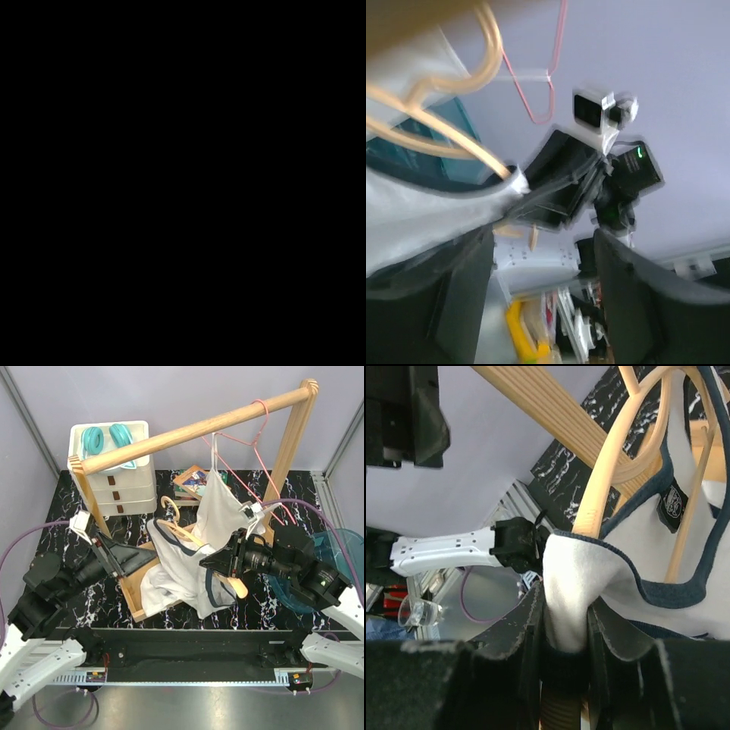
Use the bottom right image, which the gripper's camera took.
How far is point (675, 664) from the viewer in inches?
1.38

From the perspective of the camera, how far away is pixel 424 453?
248 mm

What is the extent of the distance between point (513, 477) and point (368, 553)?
0.417 metres

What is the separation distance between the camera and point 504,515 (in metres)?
0.816

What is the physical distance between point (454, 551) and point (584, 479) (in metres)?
0.310

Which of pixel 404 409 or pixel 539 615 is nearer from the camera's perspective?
pixel 539 615

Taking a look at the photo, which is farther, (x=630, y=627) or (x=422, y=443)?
(x=422, y=443)

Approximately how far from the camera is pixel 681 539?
0.214 meters

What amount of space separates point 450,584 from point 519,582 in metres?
0.314

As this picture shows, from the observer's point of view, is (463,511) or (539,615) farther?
(463,511)

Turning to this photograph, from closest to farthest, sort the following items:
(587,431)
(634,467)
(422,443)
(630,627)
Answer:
(630,627) < (634,467) < (422,443) < (587,431)

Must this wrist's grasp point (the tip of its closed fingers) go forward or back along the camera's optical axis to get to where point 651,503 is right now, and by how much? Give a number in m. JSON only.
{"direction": "forward", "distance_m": 0.054}

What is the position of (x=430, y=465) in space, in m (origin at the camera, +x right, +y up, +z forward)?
(-0.098, 0.070, 0.257)

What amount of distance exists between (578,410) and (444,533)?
0.612m

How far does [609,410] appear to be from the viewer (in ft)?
2.165

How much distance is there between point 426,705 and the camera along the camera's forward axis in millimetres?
34

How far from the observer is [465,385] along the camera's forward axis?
0.641m

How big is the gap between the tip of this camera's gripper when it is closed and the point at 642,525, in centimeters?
8.2

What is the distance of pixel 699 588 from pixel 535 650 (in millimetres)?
152

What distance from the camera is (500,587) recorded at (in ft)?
2.389

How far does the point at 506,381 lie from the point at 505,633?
26.8cm

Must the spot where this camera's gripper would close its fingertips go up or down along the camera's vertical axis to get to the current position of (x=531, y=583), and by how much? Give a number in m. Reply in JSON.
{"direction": "down", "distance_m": 0.056}

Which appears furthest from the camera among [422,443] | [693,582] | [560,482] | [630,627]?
[560,482]

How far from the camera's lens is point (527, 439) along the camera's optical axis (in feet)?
2.537

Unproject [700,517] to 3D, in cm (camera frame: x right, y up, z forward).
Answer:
(12.3, 2.5, 23.2)

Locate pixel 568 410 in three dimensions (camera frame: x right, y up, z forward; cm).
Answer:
(2.4, 15.5, 33.3)

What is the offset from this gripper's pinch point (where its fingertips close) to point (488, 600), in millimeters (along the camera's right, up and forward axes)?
(-155, -110, 598)
